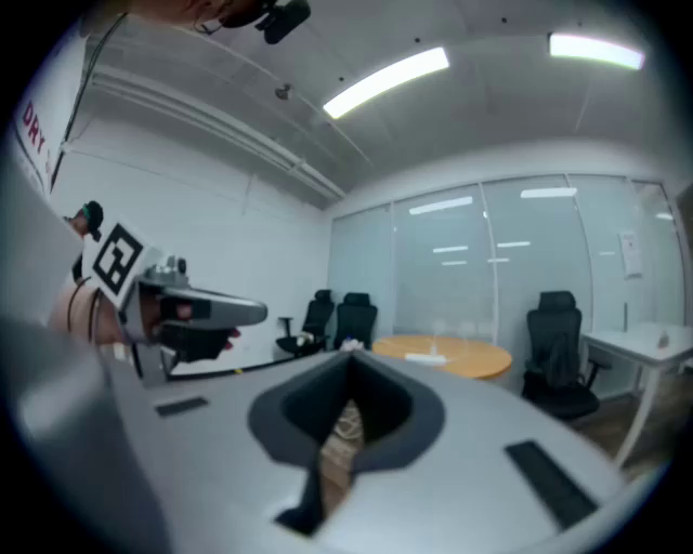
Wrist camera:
Query: Measure the straight-line distance from point <478, 342> to point <338, 248>. Report lengths in m. Roughly is fine. Number only.
Result: 2.2
Query: Which is at a greater distance from the camera, point <410, 216> or point <478, 342>?
Result: point <410, 216>
Query: Is point <338, 248> more in the foreground than point <284, 314>? Write 1 for yes and 0 for no.
Result: 0
Query: Compute the depth of point <378, 139> in camera coordinates. Report lengths in m. Roughly is fine. Number only.
Result: 2.3
Query: Point <284, 314> from point <378, 139>, distance, in m? Roughly is fine. Number only.
Result: 3.2
Query: Guess how far point <366, 199> is from the lens. Report lengths in m. Roughly is fine. Number only.
Result: 2.4
Query: Are the camera and point <449, 136> separated by more than 1 meter? Write 1 for yes and 0 for no.
Result: 1
